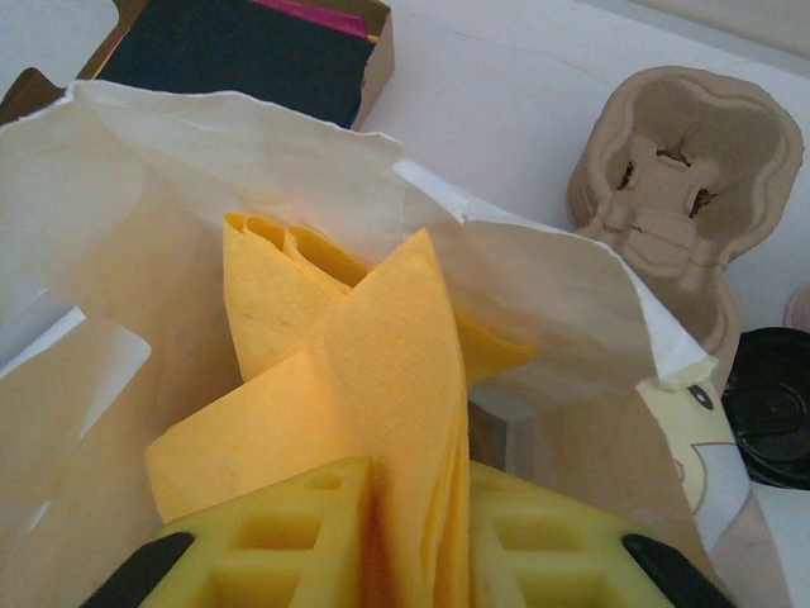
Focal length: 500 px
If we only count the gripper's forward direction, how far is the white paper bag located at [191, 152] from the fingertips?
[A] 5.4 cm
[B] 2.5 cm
[B]
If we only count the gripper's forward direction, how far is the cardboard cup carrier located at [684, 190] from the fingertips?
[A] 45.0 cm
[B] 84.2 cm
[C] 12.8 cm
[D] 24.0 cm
[D]
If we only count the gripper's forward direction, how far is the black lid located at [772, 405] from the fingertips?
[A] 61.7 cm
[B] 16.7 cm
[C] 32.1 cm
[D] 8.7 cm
[B]
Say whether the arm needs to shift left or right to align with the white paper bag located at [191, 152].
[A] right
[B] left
[B]
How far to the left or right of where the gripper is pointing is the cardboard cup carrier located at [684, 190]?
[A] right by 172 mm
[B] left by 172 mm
[A]
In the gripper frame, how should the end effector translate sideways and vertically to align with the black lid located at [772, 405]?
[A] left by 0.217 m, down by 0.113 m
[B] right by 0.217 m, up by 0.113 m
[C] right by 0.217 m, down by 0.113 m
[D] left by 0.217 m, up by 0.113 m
[C]
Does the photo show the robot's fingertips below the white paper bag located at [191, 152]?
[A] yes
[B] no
[A]
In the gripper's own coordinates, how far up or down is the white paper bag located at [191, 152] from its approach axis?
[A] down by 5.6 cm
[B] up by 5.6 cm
[B]
